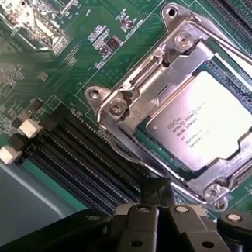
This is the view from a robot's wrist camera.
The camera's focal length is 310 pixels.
Teleop here, how wide is the cpu at [210, 129] so I can set the jaws?
~43 mm
